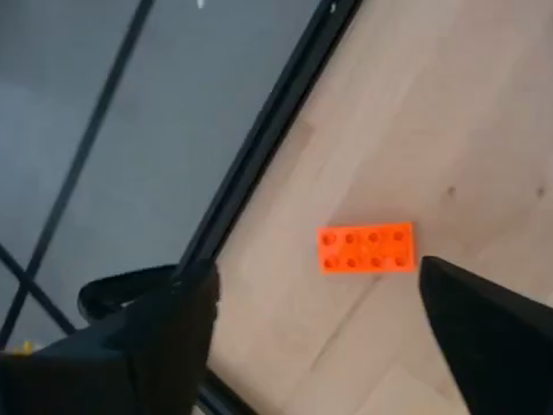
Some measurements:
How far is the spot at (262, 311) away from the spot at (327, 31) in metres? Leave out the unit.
0.211
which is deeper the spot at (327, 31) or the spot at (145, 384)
spot at (327, 31)
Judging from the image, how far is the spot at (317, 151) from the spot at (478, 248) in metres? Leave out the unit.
0.125
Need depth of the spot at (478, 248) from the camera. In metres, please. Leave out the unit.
0.228
